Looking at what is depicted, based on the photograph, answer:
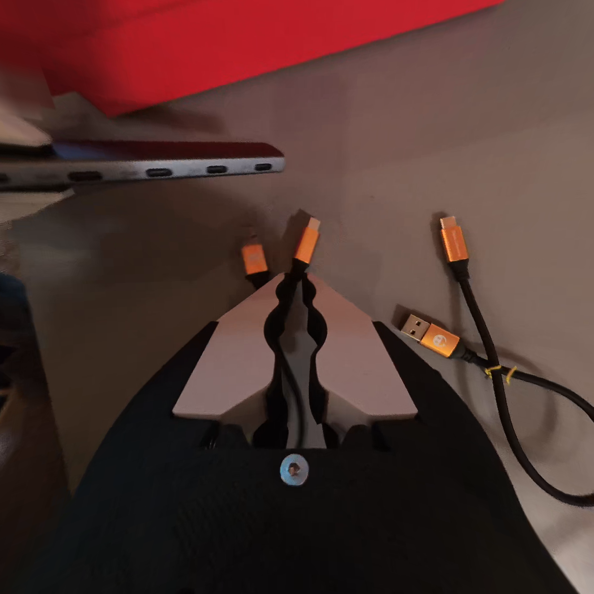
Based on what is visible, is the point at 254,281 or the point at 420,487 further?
the point at 254,281

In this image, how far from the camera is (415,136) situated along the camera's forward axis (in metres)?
0.158

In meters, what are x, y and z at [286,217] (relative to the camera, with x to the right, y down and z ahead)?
(-0.007, -0.051, 0.160)

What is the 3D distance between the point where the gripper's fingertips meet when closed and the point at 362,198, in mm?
65

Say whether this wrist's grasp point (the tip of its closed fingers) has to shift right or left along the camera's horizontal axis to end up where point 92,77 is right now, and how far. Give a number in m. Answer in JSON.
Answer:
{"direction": "left", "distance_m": 0.110}

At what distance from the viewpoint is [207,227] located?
16.2 centimetres

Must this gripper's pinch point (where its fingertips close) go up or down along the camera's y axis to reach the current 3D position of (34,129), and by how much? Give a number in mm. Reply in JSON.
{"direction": "up", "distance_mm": 35}

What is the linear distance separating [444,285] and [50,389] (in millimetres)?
260

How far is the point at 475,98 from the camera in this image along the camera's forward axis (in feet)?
0.514

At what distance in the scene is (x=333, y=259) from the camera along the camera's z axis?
0.515 feet

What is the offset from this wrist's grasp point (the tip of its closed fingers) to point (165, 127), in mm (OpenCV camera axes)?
(-88, -100, 14)

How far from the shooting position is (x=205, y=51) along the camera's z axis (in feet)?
0.448

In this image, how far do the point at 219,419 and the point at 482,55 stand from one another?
24.8cm

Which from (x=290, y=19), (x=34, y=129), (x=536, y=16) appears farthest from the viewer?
(x=536, y=16)

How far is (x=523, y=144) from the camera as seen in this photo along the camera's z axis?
153 millimetres

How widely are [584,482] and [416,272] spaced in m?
0.150

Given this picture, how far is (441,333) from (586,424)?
9.8 cm

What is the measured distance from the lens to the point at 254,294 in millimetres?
112

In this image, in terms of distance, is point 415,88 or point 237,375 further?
point 415,88

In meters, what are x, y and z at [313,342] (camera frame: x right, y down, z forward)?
(0.010, 0.028, 0.155)

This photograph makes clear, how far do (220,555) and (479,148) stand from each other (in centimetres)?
21.6

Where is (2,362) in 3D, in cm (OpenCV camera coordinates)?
(-23.2, 5.2, 19.6)

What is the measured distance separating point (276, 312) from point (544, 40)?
0.240m

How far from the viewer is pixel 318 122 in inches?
6.36

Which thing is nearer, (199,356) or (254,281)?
(199,356)

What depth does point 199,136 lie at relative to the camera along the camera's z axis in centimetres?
16.5

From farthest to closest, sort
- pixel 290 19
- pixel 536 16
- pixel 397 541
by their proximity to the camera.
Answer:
pixel 536 16 → pixel 290 19 → pixel 397 541
